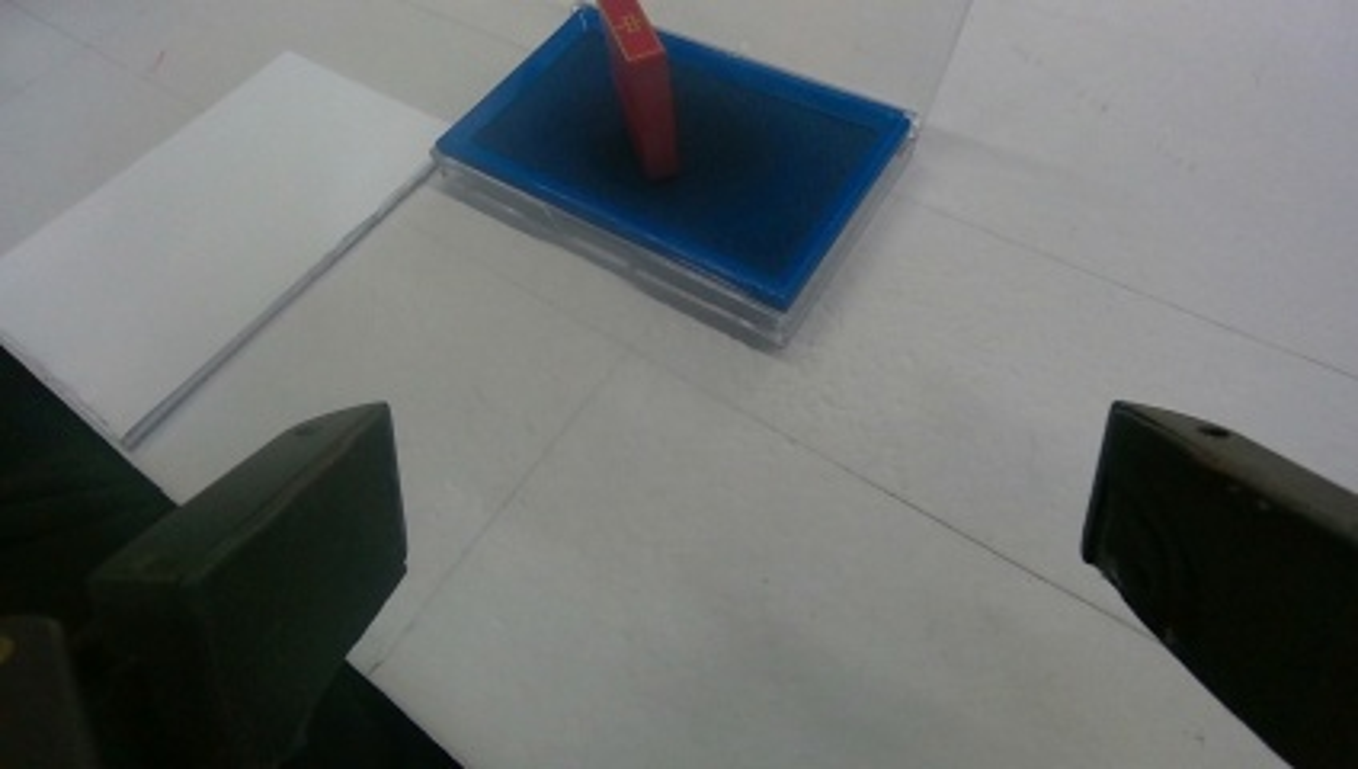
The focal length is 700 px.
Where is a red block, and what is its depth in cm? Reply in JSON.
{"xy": [635, 78], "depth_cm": 18.0}
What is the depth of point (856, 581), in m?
0.164
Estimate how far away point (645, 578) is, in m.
0.169
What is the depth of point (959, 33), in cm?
25.7
